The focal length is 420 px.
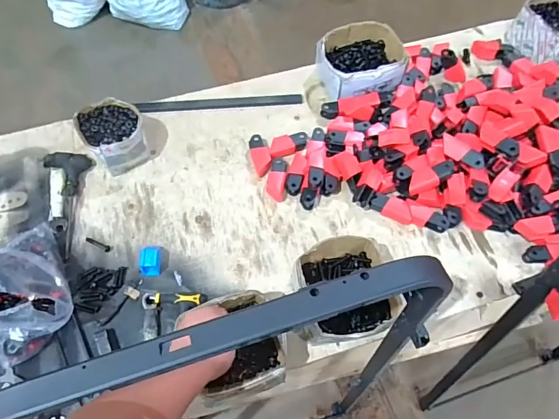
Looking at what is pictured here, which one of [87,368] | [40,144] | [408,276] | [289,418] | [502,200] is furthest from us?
[289,418]

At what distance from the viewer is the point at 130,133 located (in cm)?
78.3

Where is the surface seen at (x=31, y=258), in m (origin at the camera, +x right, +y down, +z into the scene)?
(-0.399, 0.079, 0.661)

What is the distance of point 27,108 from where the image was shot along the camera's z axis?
5.964 ft

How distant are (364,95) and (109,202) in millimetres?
556

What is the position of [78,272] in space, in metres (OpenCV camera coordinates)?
(-0.351, 0.110, 0.718)

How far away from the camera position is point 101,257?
2.388ft

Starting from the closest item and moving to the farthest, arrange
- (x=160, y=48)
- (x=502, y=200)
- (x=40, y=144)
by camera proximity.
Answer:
(x=502, y=200)
(x=40, y=144)
(x=160, y=48)

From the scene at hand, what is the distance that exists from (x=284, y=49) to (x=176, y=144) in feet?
5.046

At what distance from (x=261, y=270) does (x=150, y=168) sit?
30.7cm

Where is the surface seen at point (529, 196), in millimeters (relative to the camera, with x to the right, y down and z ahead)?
(444, -23, 754)

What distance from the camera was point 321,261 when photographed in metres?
0.701

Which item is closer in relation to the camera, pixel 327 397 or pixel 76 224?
pixel 76 224

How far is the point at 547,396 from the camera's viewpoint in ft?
4.295

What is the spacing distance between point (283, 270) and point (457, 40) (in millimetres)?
753

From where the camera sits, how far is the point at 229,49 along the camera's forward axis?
2.212m

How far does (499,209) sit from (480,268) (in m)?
0.110

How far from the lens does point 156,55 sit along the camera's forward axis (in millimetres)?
2100

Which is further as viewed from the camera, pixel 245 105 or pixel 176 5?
pixel 176 5

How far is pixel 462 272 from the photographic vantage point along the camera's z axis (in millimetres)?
739

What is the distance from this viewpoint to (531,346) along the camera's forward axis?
55.40 inches

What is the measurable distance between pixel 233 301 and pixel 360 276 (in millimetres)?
284

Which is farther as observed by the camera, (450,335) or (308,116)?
(450,335)
